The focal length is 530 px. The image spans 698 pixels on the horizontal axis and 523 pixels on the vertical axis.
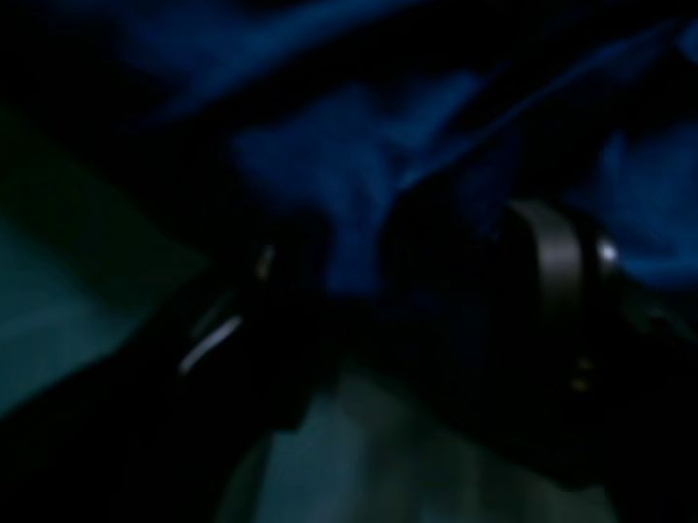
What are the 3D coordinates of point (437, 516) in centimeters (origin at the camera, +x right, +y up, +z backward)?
(2.5, -7.1, -14.0)

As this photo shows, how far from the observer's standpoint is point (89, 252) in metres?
0.122

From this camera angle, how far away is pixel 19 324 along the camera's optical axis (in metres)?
0.118

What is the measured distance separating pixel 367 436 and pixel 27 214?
9.1 cm

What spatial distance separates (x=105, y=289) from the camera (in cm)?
12.3

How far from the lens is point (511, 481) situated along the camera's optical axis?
0.145 meters

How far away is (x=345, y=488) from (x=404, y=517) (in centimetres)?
1.9

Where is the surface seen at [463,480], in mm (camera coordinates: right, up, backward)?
(32, -62, -142)

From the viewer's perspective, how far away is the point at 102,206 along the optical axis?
4.87 inches

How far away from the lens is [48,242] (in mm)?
121

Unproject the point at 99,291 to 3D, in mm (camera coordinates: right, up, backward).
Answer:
(-53, -7, -122)

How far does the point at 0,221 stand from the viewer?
0.390 ft

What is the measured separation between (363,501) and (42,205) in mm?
101

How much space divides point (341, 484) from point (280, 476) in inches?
0.62

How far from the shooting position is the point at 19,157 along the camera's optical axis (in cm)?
12.0

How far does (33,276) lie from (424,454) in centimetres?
10.0

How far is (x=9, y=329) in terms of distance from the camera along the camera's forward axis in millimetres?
118

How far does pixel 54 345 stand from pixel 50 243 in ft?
0.071
